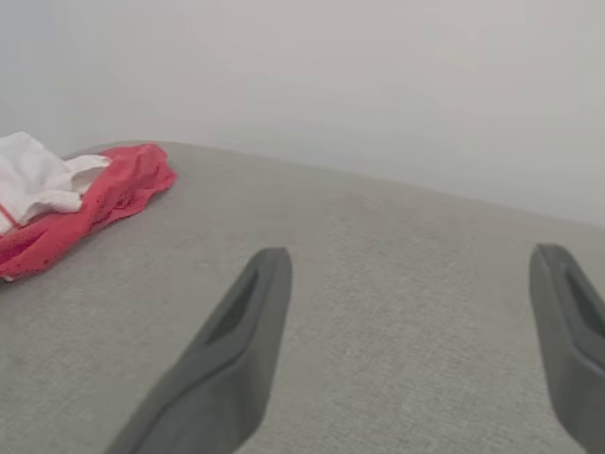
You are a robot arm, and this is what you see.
how much deeper in the frame is point (119, 62) than point (415, 20)
28.7 cm
How far from the camera would you say point (392, 0) is?
54.5 cm
Point (493, 344) is it farther from camera than point (29, 322)?
no
Distance of point (554, 39) from the lens?
47.9 cm
